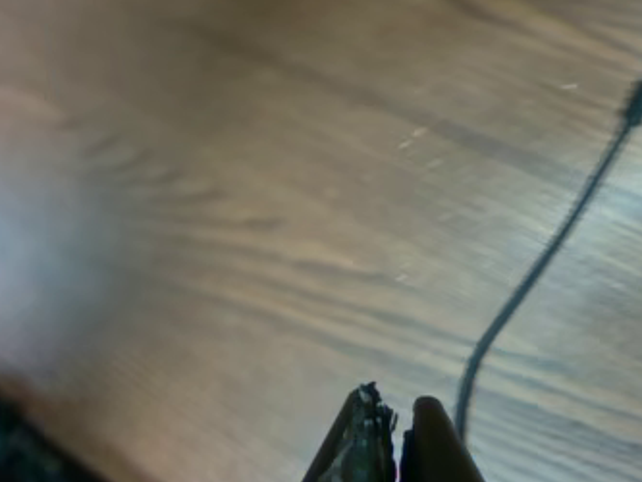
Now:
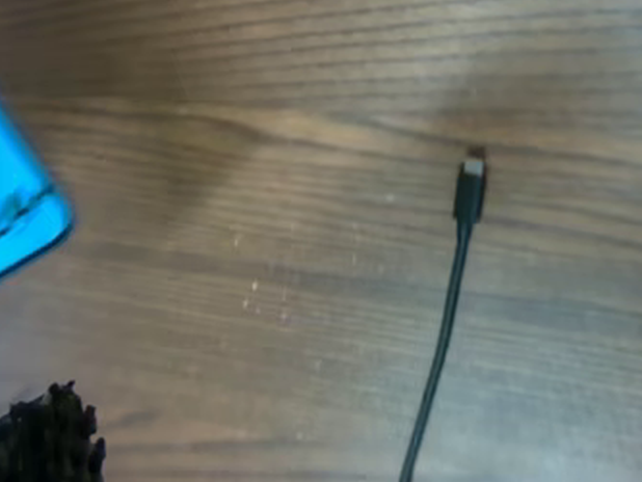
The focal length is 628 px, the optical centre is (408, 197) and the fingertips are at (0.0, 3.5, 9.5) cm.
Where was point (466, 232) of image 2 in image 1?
[623, 131]
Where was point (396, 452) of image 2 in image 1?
[484, 316]
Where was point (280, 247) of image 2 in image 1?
[454, 105]
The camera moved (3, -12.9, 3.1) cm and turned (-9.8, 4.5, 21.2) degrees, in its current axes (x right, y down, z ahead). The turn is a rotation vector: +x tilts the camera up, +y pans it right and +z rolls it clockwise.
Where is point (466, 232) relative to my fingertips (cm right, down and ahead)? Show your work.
In image 1: (623, 131)
Lens distortion: small
Without the rotation = (623, 131) rotated by (9.8, -4.5, -21.2) degrees = (519, -43)
Parallax in y = -43 - 232 = -275 px
Pixels from centre = -43 - 197 = -240 px
Depth = (focal length * move down - pixels from centre * move ahead) / parallax = (628 * (-12.9) - (-240) * 3.1) / (-275) = (-8101.2 - (-744)) / (-275) = -7357.2 / (-275) = 26.8 cm
Right of the camera = (x - centre x) * depth / focal length = (466 - 408) * 26.8 / 628 = 2.5 cm
Down from the camera = (y - centre y) * depth / focal length = (232 - 197) * 26.8 / 628 = 1.5 cm
Offset = (right, down, depth) - fingertips = (2.5, 1.5, 26.8) - (0.0, 3.5, 9.5) = (2.5, -2.0, 17.3) cm
Between the fingers? no
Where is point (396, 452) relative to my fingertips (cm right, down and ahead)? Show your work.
In image 1: (484, 316)
Lens distortion: small
Without the rotation = (484, 316) rotated by (9.8, -4.5, -21.2) degrees = (452, 183)
Parallax in y = 183 - 452 = -269 px
Pixels from centre = 183 - 197 = -14 px
Depth = (focal length * move down - pixels from centre * move ahead) / parallax = (628 * (-12.9) - (-14) * 3.1) / (-269) = (-8101.2 - (-43.4)) / (-269) = -8057.8 / (-269) = 30.0 cm
Right of the camera = (x - centre x) * depth / focal length = (396 - 408) * 30.0 / 628 = -0.6 cm
Down from the camera = (y - centre y) * depth / focal length = (452 - 197) * 30.0 / 628 = 12.2 cm
Offset = (right, down, depth) - fingertips = (-0.6, 12.2, 30.0) - (0.0, 3.5, 9.5) = (-0.6, 8.7, 20.5) cm
Between the fingers? no
